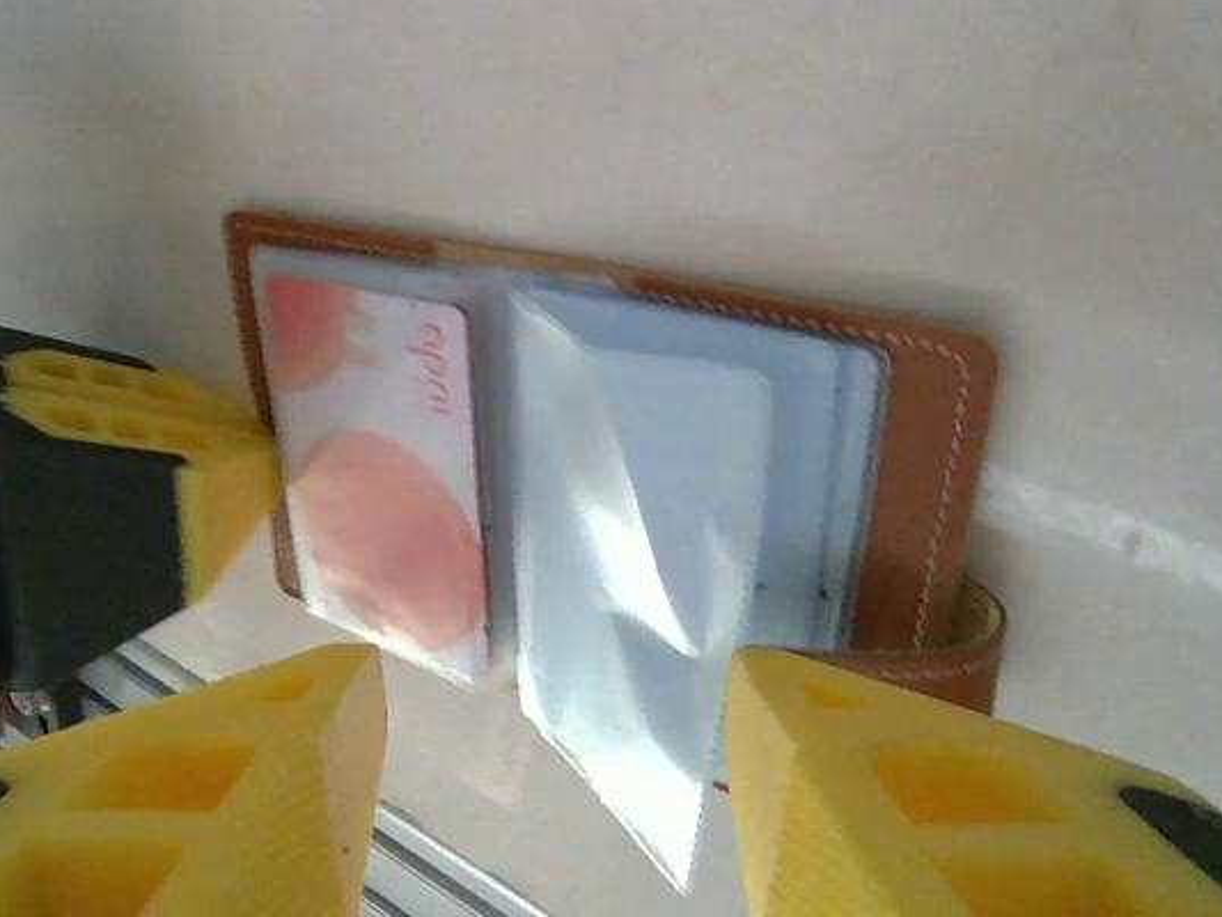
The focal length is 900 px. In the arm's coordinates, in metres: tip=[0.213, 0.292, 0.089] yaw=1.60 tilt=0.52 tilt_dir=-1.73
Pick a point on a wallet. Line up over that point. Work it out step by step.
Wallet: at (872, 402)
Where the gripper would land: (748, 453)
Offset right in the image ~ 0.017 m
Offset up in the image ~ 0.011 m
Image right, in the arm's axes = (cos(yaw), sin(yaw)) = (cos(1.60), sin(1.60)) = (-0.029, 1.000)
Image up, in the arm's axes = (-sin(yaw), cos(yaw)) = (-1.000, -0.029)
Move = offset right * image right + offset up * image up = 0.017 * (-0.029, 1.000) + 0.011 * (-1.000, -0.029) = (-0.011, 0.017) m
Target = tip + move = (0.213, 0.292) + (-0.011, 0.017) = (0.202, 0.309) m
Distance to move = sqrt((-0.011)**2 + 0.017**2) = 0.02025 m
Lined up before the move (within 0.02 m)? 0.02025 >= 0.02, so no
